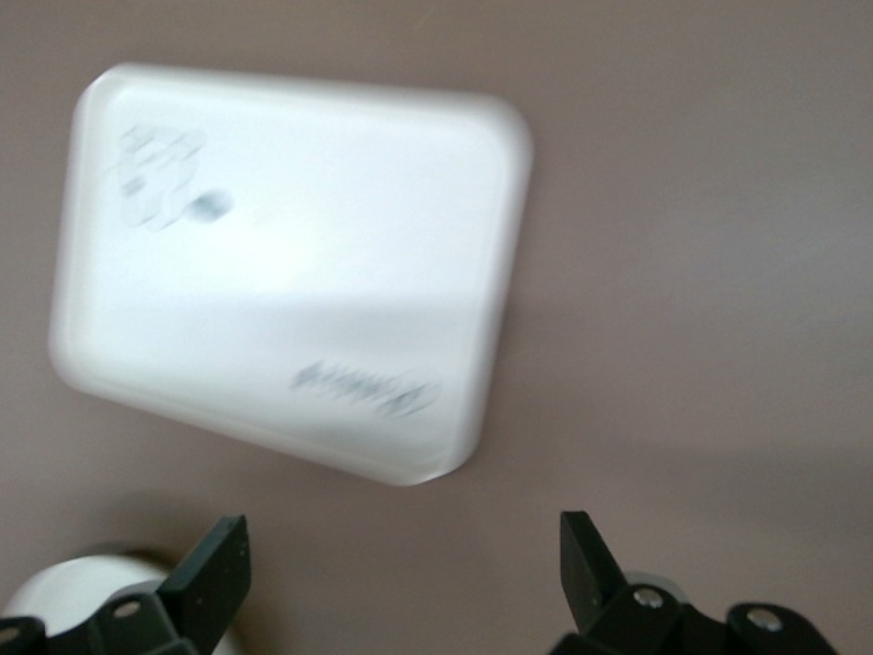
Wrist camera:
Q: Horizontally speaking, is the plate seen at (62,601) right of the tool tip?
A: no
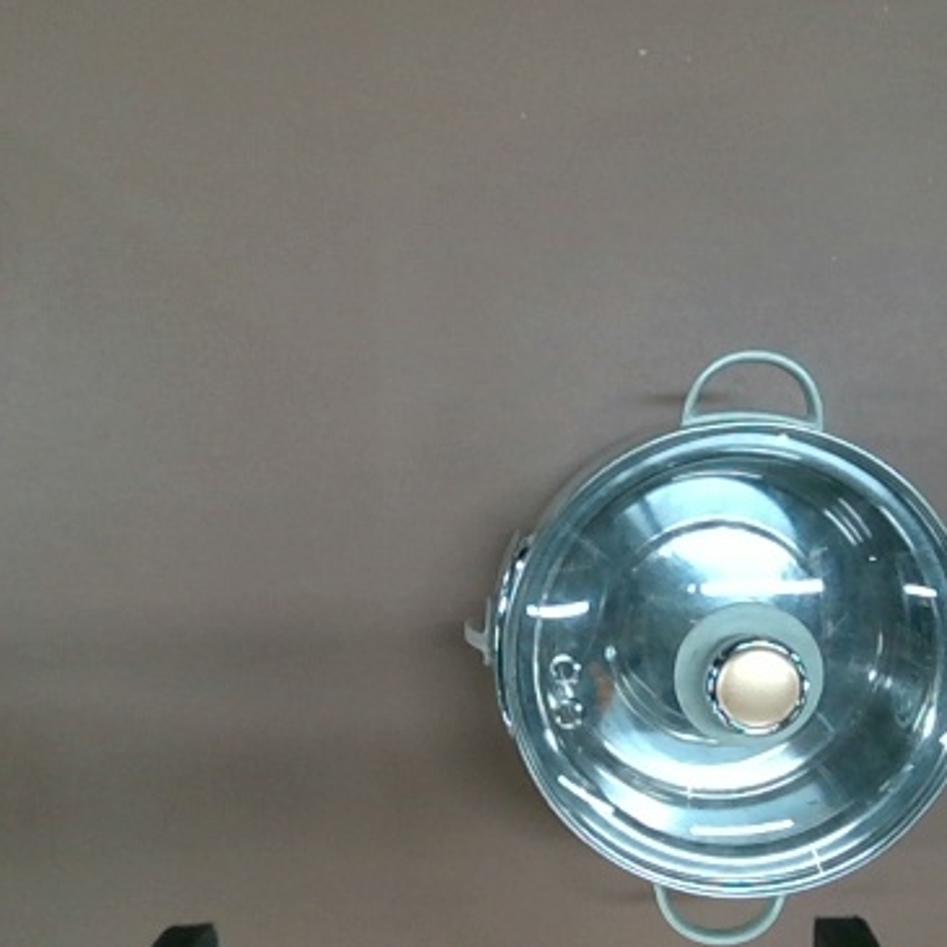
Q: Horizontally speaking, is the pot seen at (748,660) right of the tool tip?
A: yes
